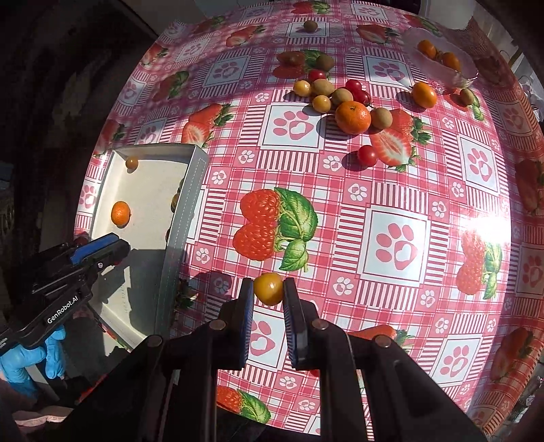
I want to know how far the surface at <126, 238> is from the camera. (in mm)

Around 279 mm.

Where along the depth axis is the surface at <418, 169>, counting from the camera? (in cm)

It's about 17.7 cm away.

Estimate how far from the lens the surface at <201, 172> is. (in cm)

I'd estimate 23.8 cm.

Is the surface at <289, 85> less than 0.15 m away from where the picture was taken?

nope

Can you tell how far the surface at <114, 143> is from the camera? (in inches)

Its depth is about 12.4 in.

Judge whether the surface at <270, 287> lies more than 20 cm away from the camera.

nope

